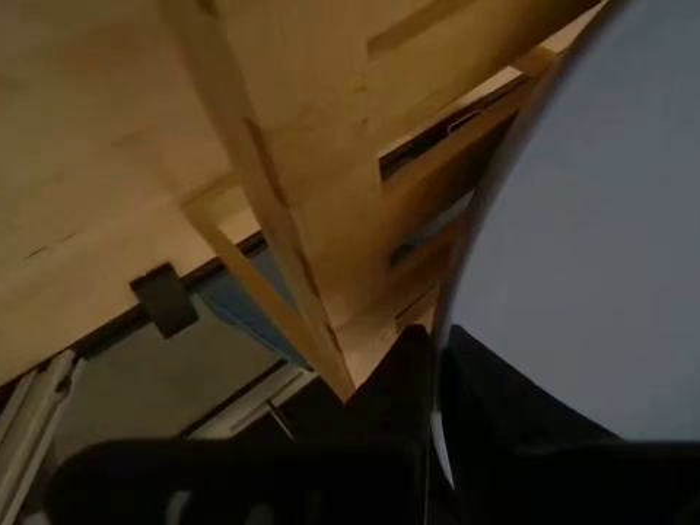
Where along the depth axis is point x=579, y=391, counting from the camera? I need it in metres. 0.13m
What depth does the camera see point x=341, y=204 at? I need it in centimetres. 7cm
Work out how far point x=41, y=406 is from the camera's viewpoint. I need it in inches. 11in
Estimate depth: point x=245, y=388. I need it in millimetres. 1520mm
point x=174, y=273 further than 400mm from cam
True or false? False
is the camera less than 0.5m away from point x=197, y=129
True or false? True
